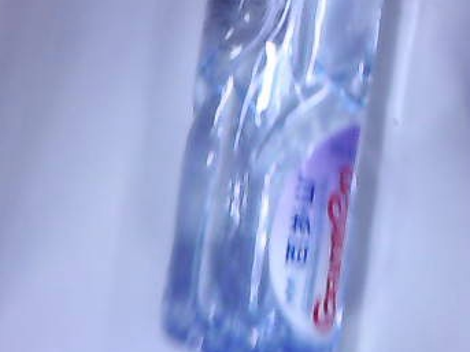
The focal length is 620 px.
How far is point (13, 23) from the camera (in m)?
0.25
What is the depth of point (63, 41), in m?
0.25
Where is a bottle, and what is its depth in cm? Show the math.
Position in the image: (293, 10)
Edge pixels: (187, 142), (353, 163)
Size in pixels = sqrt((353 - 187)^2 + (163 - 142)^2) = 167 px
Real size: about 4.9 cm
Depth = focal length * real size / size in pixels = 620 * 4.9 / 167 = 18.2 cm
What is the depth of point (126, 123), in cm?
23.8
